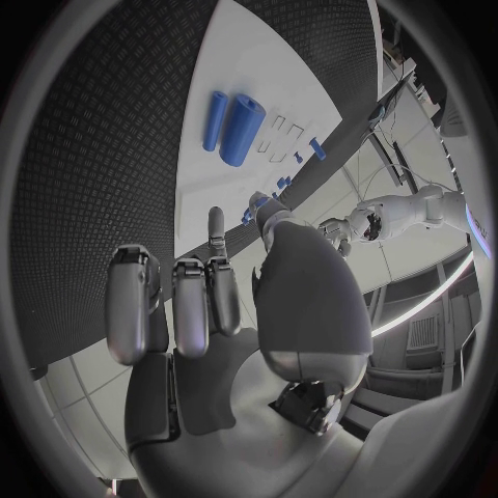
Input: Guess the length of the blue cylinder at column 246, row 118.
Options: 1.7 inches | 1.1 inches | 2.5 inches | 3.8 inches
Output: 2.5 inches
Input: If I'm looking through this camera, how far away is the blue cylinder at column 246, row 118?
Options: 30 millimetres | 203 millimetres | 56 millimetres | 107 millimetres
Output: 107 millimetres
